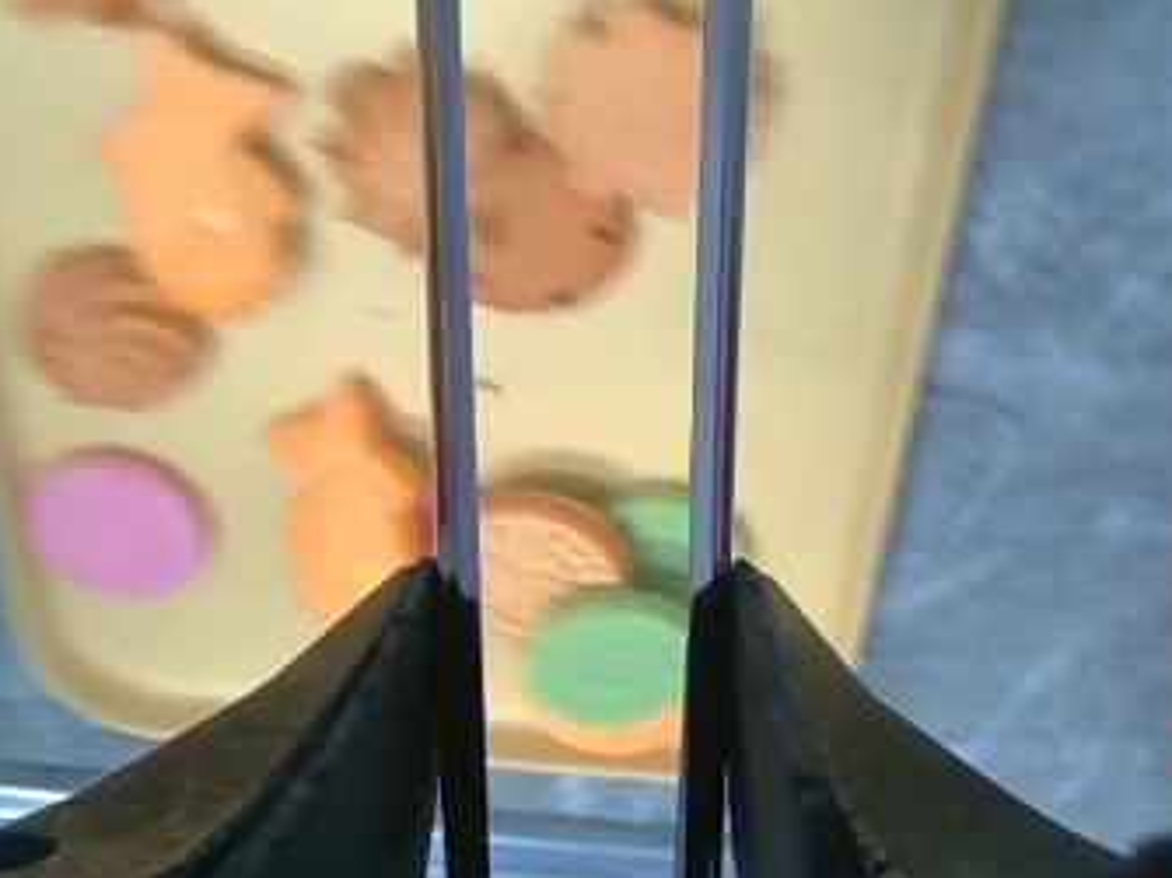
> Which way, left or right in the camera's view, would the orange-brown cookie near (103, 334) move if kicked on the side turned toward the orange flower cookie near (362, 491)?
left
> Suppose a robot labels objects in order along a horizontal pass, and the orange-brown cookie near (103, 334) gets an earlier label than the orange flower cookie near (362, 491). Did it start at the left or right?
left
